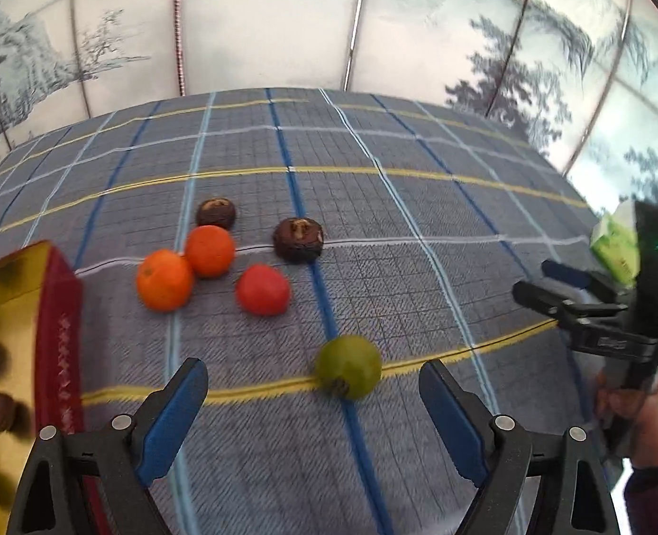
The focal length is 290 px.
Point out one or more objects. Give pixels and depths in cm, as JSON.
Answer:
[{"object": "green fruit", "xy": [348, 372], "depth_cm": 14.2}, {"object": "grey plaid cloth", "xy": [406, 244], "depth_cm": 25.0}, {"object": "red fruit", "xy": [263, 290], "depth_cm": 17.1}]

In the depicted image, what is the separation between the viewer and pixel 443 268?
0.238 meters

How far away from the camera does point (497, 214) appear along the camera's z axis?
31.4 cm

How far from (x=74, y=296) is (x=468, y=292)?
1.029ft

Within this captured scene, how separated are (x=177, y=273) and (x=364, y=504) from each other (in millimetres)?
175

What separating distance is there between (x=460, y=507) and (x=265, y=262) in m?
0.219

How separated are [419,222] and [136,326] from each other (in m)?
0.258

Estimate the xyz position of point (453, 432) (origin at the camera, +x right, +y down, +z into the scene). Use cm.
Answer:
(4.0, 5.1, 7.5)

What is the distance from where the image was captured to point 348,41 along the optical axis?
663mm

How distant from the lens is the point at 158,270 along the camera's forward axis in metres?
0.158

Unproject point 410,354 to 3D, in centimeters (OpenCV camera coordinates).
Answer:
(5.5, 5.7, 18.3)

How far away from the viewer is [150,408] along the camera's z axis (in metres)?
0.068

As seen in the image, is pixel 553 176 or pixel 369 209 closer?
pixel 369 209

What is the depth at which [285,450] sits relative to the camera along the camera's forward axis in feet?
0.440

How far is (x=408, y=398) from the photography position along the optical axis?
6.45 inches

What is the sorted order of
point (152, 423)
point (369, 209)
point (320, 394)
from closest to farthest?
point (152, 423), point (320, 394), point (369, 209)

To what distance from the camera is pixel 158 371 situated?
147 mm

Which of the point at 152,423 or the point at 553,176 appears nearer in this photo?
the point at 152,423
